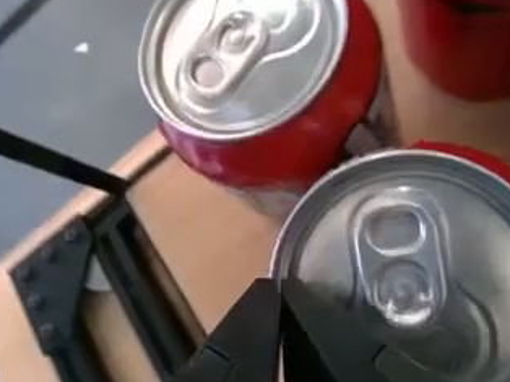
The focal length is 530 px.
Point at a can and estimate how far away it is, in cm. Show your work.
Location: (263, 75)
Edges: (166, 137), (364, 3)
Size in the image = sqrt((364 - 166)^2 + (137 - 3)^2) = 239 px
Real size ≈ 5.9 cm
Depth = focal length * real size / size in the image = 530 * 5.9 / 239 = 13.1 cm
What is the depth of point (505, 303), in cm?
10.1
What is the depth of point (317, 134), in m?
0.127
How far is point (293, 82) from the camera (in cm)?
12.3
